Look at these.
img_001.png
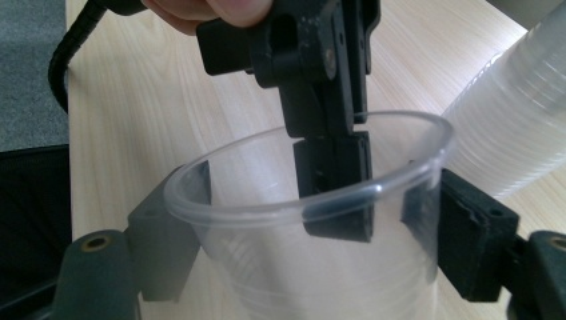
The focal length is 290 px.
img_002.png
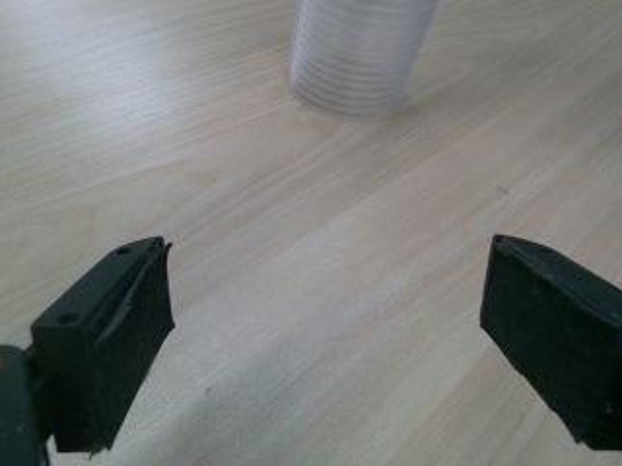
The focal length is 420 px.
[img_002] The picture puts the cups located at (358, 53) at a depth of 21 cm.
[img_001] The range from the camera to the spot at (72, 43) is 20 cm.
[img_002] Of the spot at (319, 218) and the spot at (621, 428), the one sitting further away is the spot at (319, 218).
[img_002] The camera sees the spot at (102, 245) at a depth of 16 cm.
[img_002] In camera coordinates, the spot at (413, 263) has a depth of 19 cm.
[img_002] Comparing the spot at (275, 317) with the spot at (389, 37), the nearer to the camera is the spot at (275, 317).
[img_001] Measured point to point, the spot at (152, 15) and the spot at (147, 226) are 30 cm apart.
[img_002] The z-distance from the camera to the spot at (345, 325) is 16 cm.
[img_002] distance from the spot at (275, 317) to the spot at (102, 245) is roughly 8 cm
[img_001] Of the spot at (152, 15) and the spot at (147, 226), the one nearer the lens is the spot at (147, 226).
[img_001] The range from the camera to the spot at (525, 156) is 16 cm.
